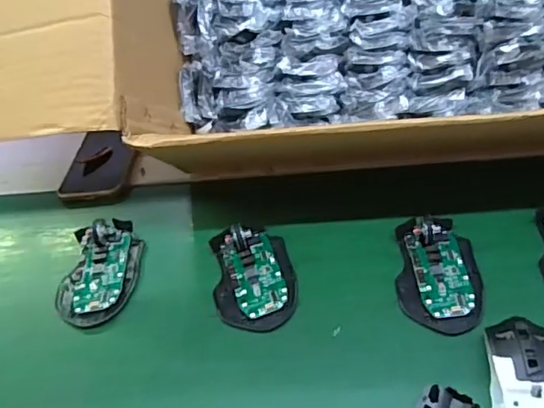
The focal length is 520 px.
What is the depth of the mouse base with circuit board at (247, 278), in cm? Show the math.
Edges: (251, 228), (251, 332)
Physical span ≈ 9.6 cm
Span in the image = 332 − 228 = 104 px
Depth = focal length × physical span ÷ span in the image = 520 × 9.6 ÷ 104 = 48.0 cm
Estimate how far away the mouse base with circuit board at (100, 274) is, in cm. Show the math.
Edges: (118, 219), (83, 329)
Physical span ≈ 11.2 cm
Span in the image = √((118 − 83)² + (329 − 219)²) = 115 px
Depth = focal length × physical span ÷ span in the image = 520 × 11.2 ÷ 115 = 50.6 cm
